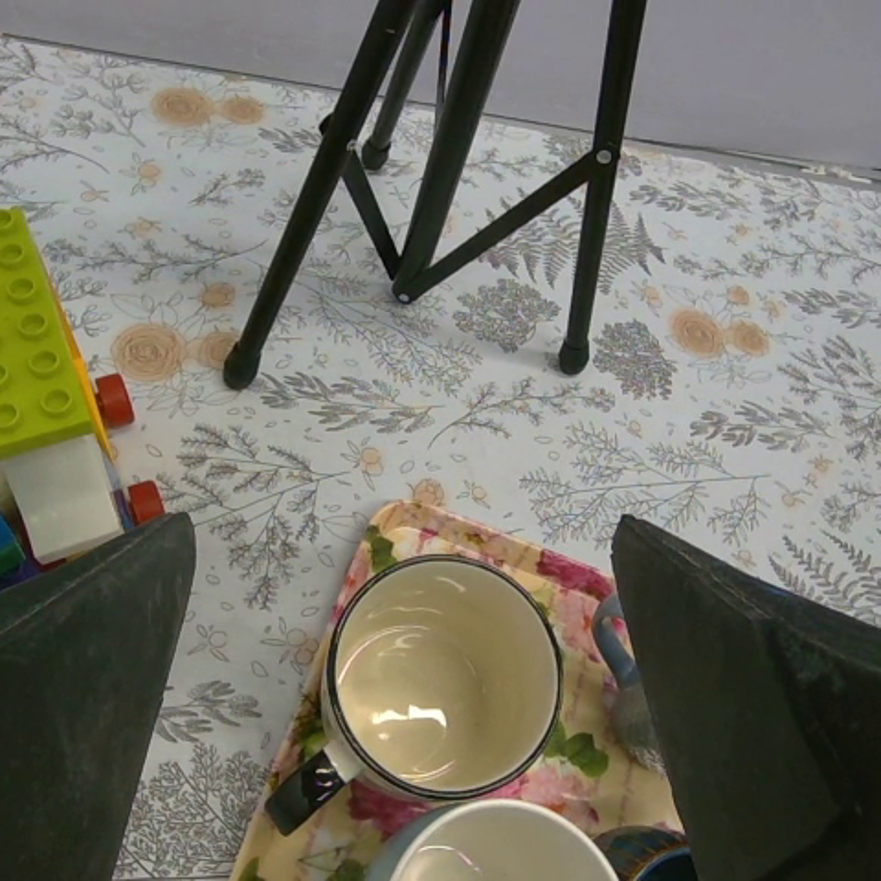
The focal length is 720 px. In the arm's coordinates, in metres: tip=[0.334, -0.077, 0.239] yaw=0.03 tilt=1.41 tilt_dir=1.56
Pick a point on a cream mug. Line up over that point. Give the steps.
Cream mug: at (439, 687)
Going straight down, the gripper lands at: (324, 671)
Gap right in the picture ≈ 0.064 m
Gap up in the picture ≈ 0.014 m (as if seen from straight overhead; perspective puts the point's pixel below the landing spot)
Picture right, in the arm's axes = (cos(yaw), sin(yaw)) = (cos(0.03), sin(0.03)) = (1.000, 0.030)
Picture up, in the arm's axes = (-sin(yaw), cos(yaw)) = (-0.030, 1.000)
Move = gap right · picture right + gap up · picture up = 0.064 · (1.000, 0.030) + 0.014 · (-0.030, 1.000) = (0.064, 0.016) m
Target = tip + move = (0.334, -0.077) + (0.064, 0.016) = (0.398, -0.061) m
Length of the move = √(0.064² + 0.016²) = 0.066 m
Already lined up (within 0.02 m)? 0.066 ≥ 0.02, so no
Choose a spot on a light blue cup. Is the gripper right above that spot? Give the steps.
Light blue cup: at (492, 836)
Going straight down, the gripper lands at: (324, 671)
Gap right in the picture ≈ 0.063 m
Gap up in the picture ≈ -0.051 m
Picture right, in the arm's axes = (cos(yaw), sin(yaw)) = (cos(0.03), sin(0.03)) = (1.000, 0.030)
Picture up, in the arm's axes = (-sin(yaw), cos(yaw)) = (-0.030, 1.000)
Move = gap right · picture right + gap up · picture up = 0.063 · (1.000, 0.030) + (-0.051) · (-0.030, 1.000) = (0.065, -0.049) m
Target = tip + move = (0.334, -0.077) + (0.065, -0.049) = (0.399, -0.126) m
Length of the move = √(0.065² + (-0.049)²) = 0.081 m
Lined up (within 0.02 m)? 0.081 ≥ 0.02, so no
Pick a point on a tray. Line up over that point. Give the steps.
Tray: at (586, 779)
Going straight down, the gripper lands at: (324, 671)
Gap right in the picture ≈ 0.138 m
Gap up in the picture ≈ -0.024 m
Picture right, in the arm's axes = (cos(yaw), sin(yaw)) = (cos(0.03), sin(0.03)) = (1.000, 0.030)
Picture up, in the arm's axes = (-sin(yaw), cos(yaw)) = (-0.030, 1.000)
Move = gap right · picture right + gap up · picture up = 0.138 · (1.000, 0.030) + (-0.024) · (-0.030, 1.000) = (0.139, -0.020) m
Target = tip + move = (0.334, -0.077) + (0.139, -0.020) = (0.473, -0.097) m
Length of the move = √(0.139² + (-0.020)²) = 0.140 m
Already lined up (within 0.02 m)? 0.140 ≥ 0.02, so no
